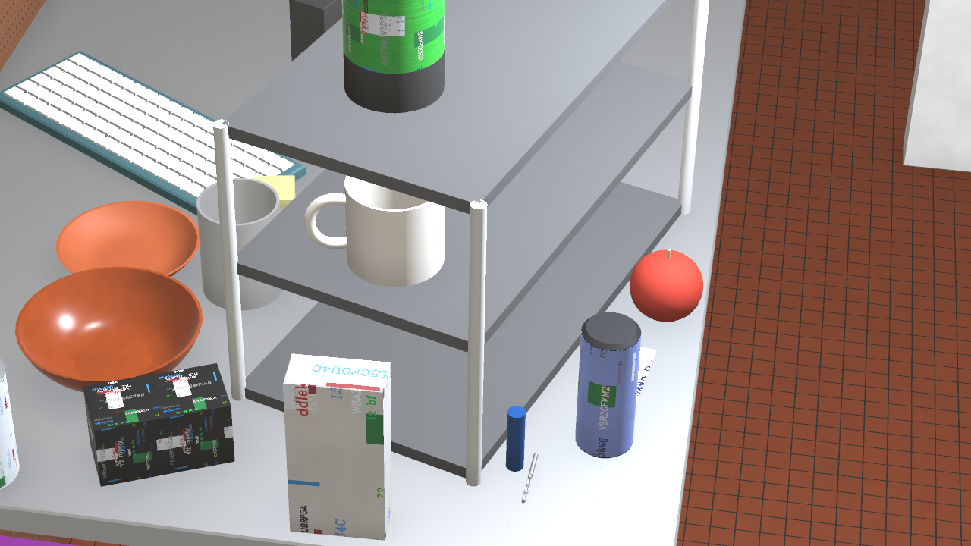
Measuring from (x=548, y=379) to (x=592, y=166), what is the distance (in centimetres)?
20.8

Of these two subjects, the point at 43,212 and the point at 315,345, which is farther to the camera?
the point at 43,212

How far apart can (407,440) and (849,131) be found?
6.405 ft

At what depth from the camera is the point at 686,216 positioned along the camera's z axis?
229.7 centimetres

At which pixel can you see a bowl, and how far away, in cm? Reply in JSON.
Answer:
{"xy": [129, 238], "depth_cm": 224.2}

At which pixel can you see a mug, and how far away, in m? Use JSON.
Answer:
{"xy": [384, 233], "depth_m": 1.897}

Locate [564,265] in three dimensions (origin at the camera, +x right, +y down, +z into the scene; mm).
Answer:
(79, -7, 2203)

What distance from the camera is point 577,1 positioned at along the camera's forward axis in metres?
2.047

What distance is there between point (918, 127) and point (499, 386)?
1.767 meters

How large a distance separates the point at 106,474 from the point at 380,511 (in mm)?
255

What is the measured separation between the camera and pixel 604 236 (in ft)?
7.363

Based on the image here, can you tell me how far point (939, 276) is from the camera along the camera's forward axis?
11.287 feet

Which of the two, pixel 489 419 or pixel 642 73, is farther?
pixel 642 73

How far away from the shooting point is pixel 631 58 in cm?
255.0

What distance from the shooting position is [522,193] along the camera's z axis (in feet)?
6.722

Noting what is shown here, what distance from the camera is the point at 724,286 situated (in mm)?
3410

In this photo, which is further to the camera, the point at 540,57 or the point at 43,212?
the point at 43,212

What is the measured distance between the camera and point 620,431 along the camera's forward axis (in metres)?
1.971

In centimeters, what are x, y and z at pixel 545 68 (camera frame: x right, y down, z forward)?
(5.4, -18.2, 195.0)
